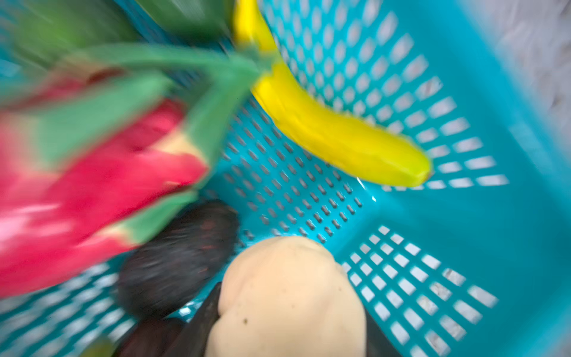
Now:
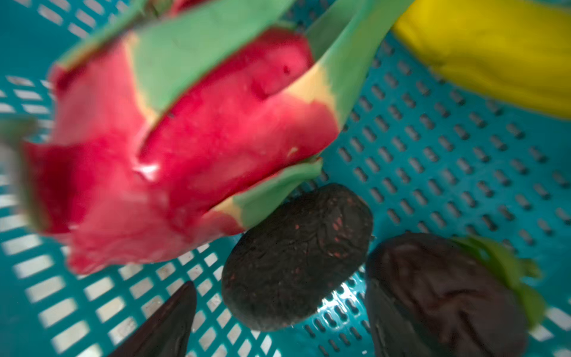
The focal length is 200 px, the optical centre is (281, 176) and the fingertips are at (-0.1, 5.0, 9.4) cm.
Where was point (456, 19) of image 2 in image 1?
[277, 99]
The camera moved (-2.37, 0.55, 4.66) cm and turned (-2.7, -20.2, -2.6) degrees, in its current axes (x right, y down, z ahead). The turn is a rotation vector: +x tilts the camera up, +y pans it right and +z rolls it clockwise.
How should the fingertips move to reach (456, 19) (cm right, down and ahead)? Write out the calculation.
Same point in image 1: (277, 99)
Lens distortion: small
Corrected for the turn = (277, 99) rotated by (2.7, 20.2, 2.6) degrees = (355, 84)
Shift in x = 355 − 456 = -101 px
Pixels from centre = 355 − 281 = 74 px
Depth = (focal length × move right − pixels from centre × move ahead) ÷ shift = (200 × (-2.37) − 74 × 4.66) ÷ (-101) = (-474 − 344.84) ÷ (-101) = -818.84 ÷ (-101) = 8.1 cm
Right of the camera ≈ 7.1 cm
Down from the camera ≈ -6.0 cm
Offset = (right, down, depth) − fingertips = (7.1, -6.0, 8.1) − (-0.1, 5.0, 9.4) = (7.2, -11.0, -1.3) cm
If I closed now, would that point be between the fingertips? no
